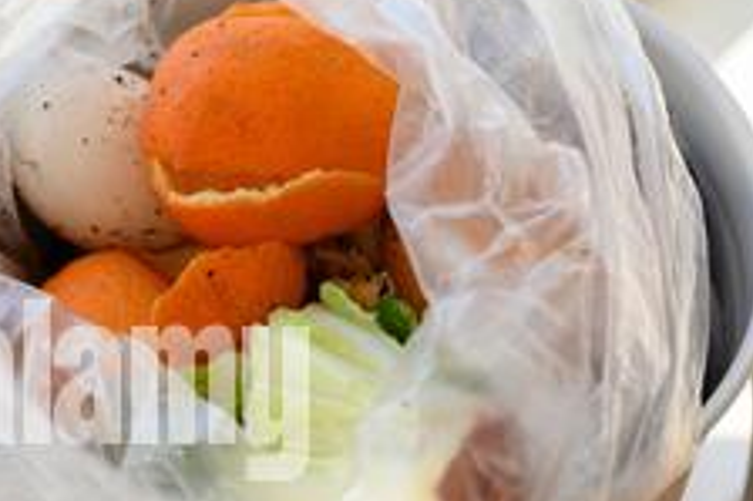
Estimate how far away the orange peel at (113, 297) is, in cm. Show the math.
Endpoints: (46, 281), (154, 325)
Actual span ≈ 2.3 cm
Span in pixels = sqrt((154 - 46)^2 + (325 - 281)^2) = 117 px
Focal length ≈ 1870 px
Distance = focal length * actual span / span in pixels = 1870 * 2.3 / 117 = 36.8 cm
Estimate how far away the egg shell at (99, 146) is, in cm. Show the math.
Endpoints: (93, 64), (93, 249)
Actual span ≈ 3.9 cm
Span in pixels = 249 - 64 = 185 px
Distance = focal length * actual span / span in pixels = 1870 * 3.9 / 185 = 39.4 cm
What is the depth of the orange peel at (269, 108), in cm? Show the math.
Endpoints: (140, 123), (393, 123)
Actual span ≈ 5.0 cm
Span in pixels = 393 - 140 = 253 px
Distance = focal length * actual span / span in pixels = 1870 * 5.0 / 253 = 37.0 cm
